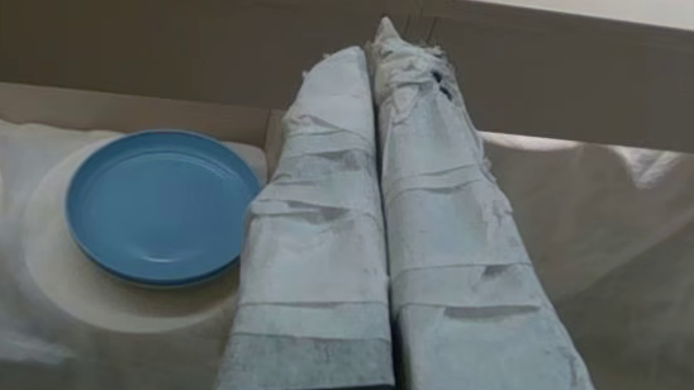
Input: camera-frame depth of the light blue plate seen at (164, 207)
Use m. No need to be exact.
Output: ~0.83 m
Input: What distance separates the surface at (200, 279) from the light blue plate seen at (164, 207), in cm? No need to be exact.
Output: ~11 cm
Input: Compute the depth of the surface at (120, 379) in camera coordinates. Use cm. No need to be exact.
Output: ~76 cm
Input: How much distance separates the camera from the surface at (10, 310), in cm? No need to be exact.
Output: ~75 cm
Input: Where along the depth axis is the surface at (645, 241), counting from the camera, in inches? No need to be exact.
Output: ~32 in
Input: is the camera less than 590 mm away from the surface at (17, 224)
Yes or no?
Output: no
